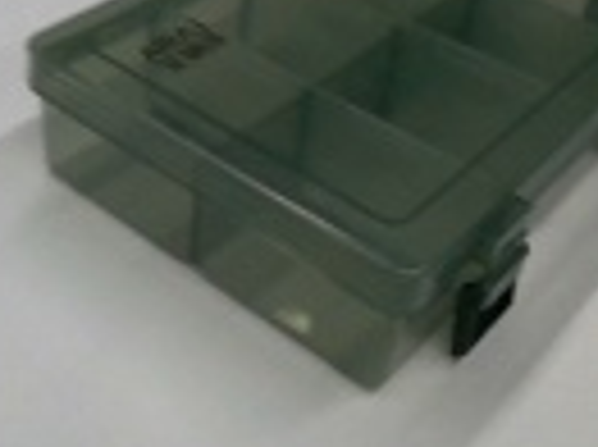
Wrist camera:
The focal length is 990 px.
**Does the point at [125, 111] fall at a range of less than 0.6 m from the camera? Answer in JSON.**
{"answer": true}

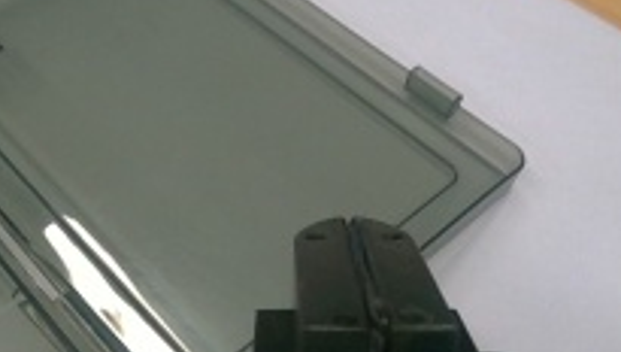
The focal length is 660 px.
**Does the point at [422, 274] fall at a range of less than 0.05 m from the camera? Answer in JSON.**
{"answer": false}

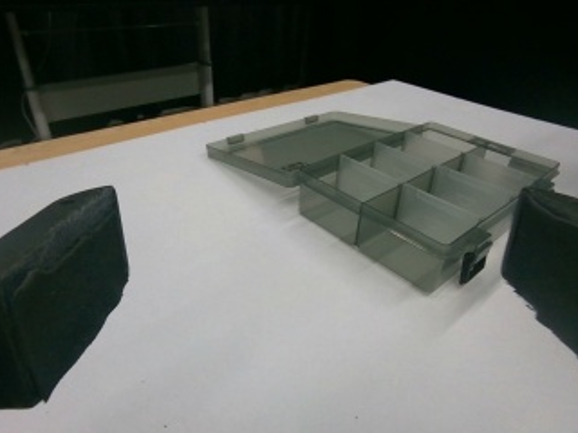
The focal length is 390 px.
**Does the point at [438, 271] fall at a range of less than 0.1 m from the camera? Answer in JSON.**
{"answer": false}

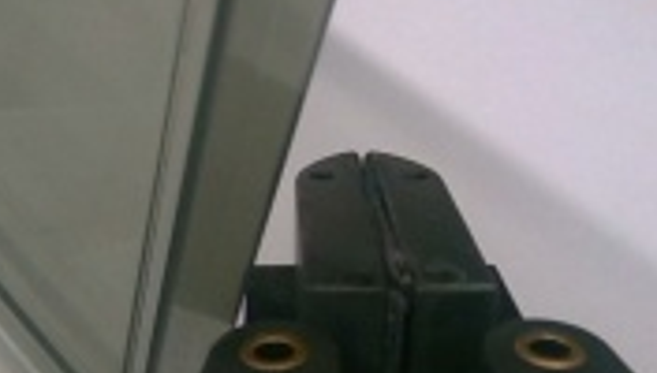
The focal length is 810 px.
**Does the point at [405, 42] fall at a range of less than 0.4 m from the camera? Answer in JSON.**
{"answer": true}

